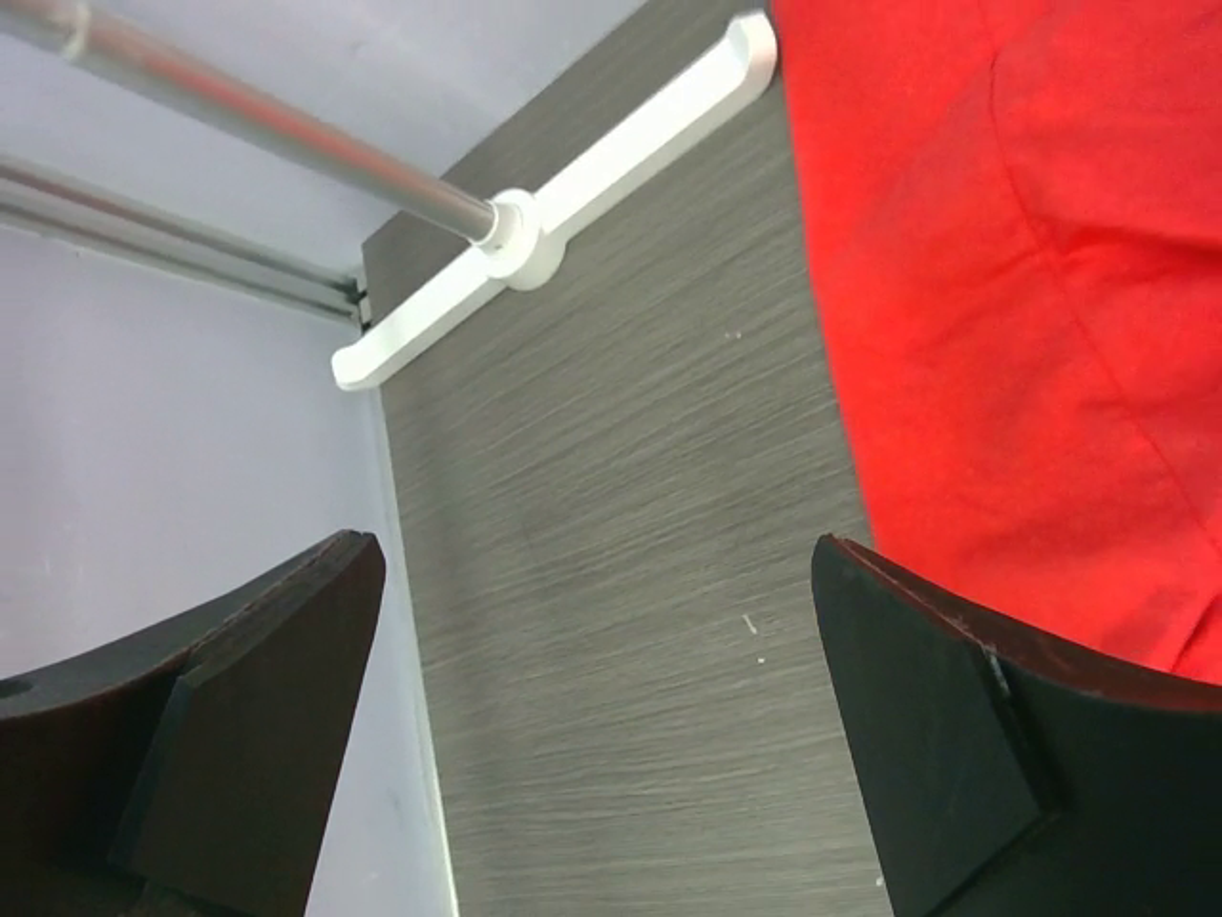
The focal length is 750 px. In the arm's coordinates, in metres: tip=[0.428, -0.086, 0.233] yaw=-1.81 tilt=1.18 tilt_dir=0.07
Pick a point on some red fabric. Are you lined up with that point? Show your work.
Red fabric: pixel (1012, 157)
Spot straight below the gripper: (904, 584)
Gap right in the image ≈ 0.063 m
Gap up in the image ≈ 0.166 m
Image right, in the arm's axes = (cos(yaw), sin(yaw)) = (cos(-1.81), sin(-1.81)) = (-0.237, -0.972)
Image up, in the arm's axes = (-sin(yaw), cos(yaw)) = (0.972, -0.237)
Move = gap right × image right + gap up × image up = 0.063 × (-0.237, -0.972) + 0.166 × (0.972, -0.237) = (0.146, -0.101) m
New position = tip + move = (0.428, -0.086) + (0.146, -0.101) = (0.574, -0.187) m
Distance to move = √(0.146² + (-0.101)²) = 0.178 m
Lined up (within 0.02 m)? 0.178 ≥ 0.02, so no
